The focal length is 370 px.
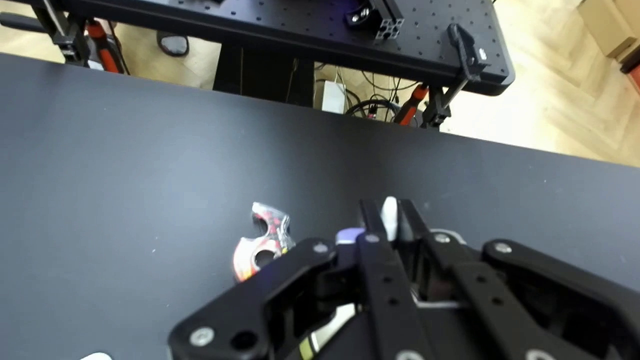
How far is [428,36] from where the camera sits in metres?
0.511

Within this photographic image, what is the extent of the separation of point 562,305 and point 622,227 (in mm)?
530

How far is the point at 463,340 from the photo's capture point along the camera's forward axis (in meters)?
0.085

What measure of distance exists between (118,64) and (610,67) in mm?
2602

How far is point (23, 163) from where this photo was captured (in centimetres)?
36.9

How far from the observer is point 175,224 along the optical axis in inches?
14.67

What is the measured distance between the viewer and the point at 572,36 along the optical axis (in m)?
2.215

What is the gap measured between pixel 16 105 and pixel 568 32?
271.3 centimetres

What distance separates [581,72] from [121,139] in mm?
2418

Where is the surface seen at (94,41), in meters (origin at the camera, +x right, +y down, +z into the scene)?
(-0.334, -0.207, 0.541)

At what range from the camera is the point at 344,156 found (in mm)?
458

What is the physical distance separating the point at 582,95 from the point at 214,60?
6.190 ft

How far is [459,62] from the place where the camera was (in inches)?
19.66

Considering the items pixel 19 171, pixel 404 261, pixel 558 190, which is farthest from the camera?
pixel 558 190

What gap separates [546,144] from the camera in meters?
1.718

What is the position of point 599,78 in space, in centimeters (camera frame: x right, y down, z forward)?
(156.7, -58.3, 207.0)

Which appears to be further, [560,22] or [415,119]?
[560,22]

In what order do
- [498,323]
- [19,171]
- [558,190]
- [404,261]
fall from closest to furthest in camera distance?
[498,323]
[404,261]
[19,171]
[558,190]

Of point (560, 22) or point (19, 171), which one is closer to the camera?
point (19, 171)

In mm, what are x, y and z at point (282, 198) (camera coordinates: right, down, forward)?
(-44, 19, 413)

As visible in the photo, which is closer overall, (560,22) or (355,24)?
(355,24)

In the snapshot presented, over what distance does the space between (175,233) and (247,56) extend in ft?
1.071

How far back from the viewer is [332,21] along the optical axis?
47.5cm
